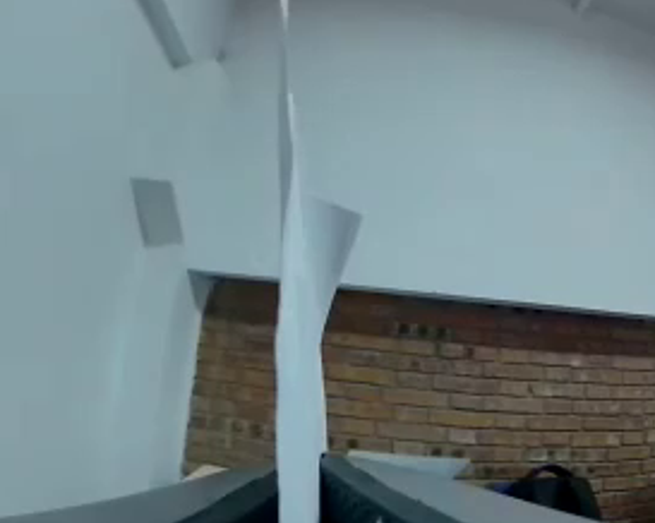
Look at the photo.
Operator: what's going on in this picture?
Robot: a dark gripper is holding a thin white sheet upright in a room with white walls and a section of brick.
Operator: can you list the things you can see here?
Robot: there's a thin white sheet held upright in the gripper, white walls, a brick section, and a black bag in the lower right.
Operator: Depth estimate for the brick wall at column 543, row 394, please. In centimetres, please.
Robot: 115.6 cm
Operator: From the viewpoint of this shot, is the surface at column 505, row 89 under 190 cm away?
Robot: yes
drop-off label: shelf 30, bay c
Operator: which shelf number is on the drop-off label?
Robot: the label says shelf 30.
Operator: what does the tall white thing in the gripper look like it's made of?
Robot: it looks like paper or some other thin, flexible sheet.
